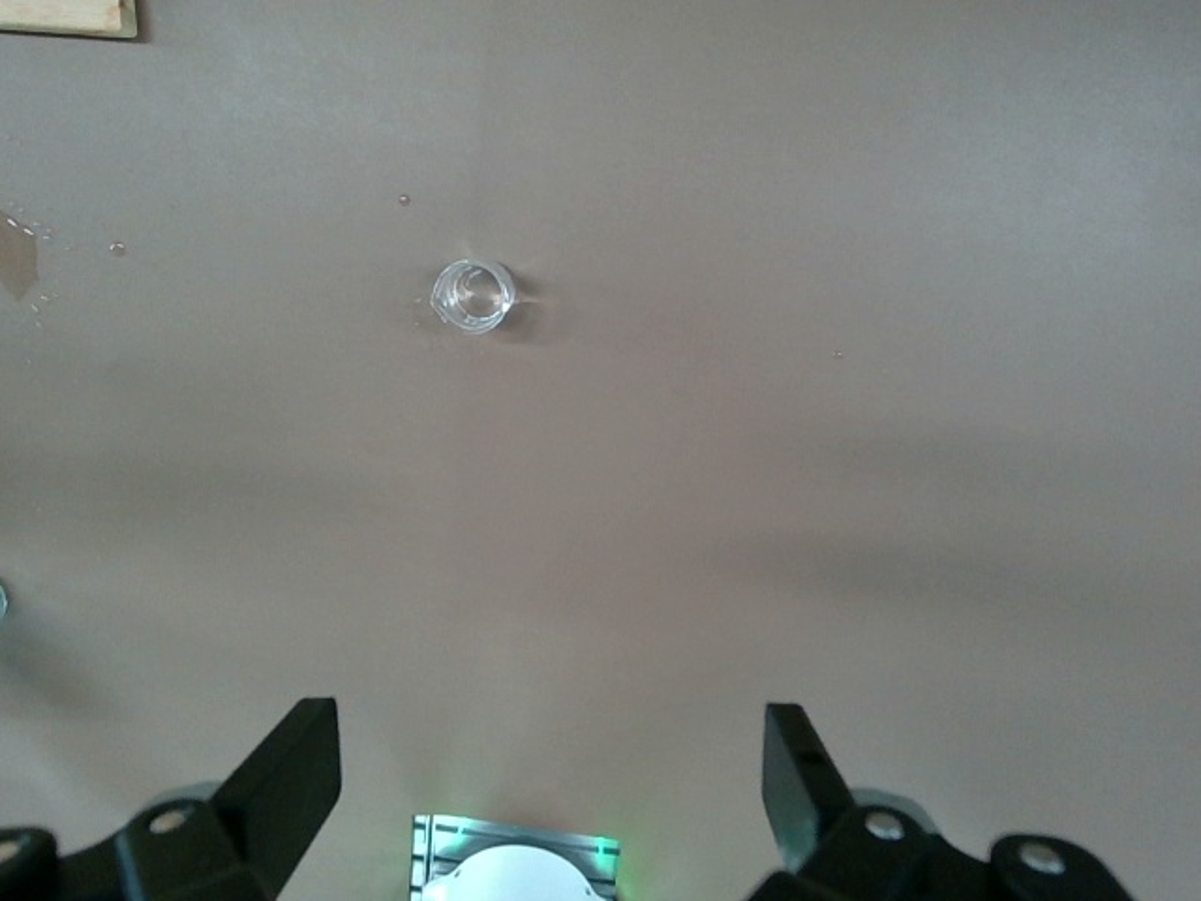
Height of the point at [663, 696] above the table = 0.0 centimetres
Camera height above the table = 54.4 centimetres
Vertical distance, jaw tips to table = 40.6 centimetres
